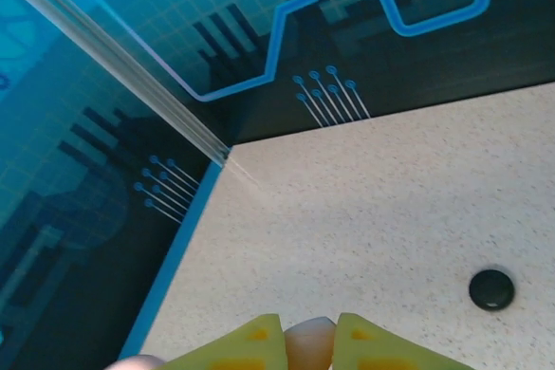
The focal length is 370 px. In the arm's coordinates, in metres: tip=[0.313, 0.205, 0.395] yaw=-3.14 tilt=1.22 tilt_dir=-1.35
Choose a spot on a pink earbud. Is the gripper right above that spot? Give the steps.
Pink earbud: at (309, 344)
Going straight down, the gripper lands at: (310, 336)
Error right in the picture ≈ 0.001 m
Error up in the picture ≈ -0.003 m
Picture right, in the arm's axes = (cos(yaw), sin(yaw)) = (cos(-3.14), sin(-3.14)) = (-1.000, -0.002)
Picture up, in the arm's axes = (-sin(yaw), cos(yaw)) = (0.002, -1.000)
Move = error right × picture right + error up × picture up = 0.001 × (-1.000, -0.002) + (-0.003) × (0.002, -1.000) = (-0.001, 0.003) m
Goal = tip + move = (0.313, 0.205) + (-0.001, 0.003) = (0.312, 0.208) m
Length of the move = √((-0.001)² + 0.003²) = 0.003 m
Lined up (within 0.02 m)? 0.003 < 0.02, so yes
